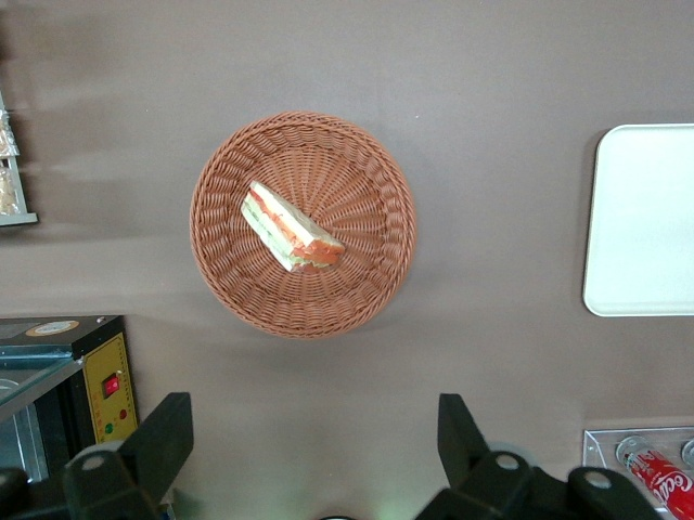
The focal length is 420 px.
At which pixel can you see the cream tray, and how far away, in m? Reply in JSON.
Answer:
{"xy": [646, 216], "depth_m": 0.578}

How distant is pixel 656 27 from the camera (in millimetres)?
534

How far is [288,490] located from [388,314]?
34.2cm

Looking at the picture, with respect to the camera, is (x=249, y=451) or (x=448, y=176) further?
(x=249, y=451)

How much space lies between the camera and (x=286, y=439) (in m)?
0.666

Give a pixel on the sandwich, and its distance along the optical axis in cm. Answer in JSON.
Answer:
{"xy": [290, 228], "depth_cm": 48.9}

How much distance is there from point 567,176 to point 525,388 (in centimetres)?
31.9

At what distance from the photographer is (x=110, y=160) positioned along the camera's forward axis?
58.3cm

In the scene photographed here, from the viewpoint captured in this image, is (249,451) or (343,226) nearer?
(343,226)

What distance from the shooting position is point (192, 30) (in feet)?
1.795

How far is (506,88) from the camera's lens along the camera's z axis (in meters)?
0.552

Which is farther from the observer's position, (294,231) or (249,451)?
(249,451)

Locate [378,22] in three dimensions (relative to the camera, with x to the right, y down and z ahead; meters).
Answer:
(0.037, -0.315, 0.540)

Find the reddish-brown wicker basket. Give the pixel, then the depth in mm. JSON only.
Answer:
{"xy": [369, 183], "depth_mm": 570}

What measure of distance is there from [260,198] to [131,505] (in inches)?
18.80

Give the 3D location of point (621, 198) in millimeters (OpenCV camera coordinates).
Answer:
(374, -92, 574)

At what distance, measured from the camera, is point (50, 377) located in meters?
0.478

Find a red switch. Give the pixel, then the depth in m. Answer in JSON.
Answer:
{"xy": [112, 385], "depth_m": 0.588}

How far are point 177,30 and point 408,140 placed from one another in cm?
33.6

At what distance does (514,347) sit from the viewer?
626 mm

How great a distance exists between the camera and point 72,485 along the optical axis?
0.315ft
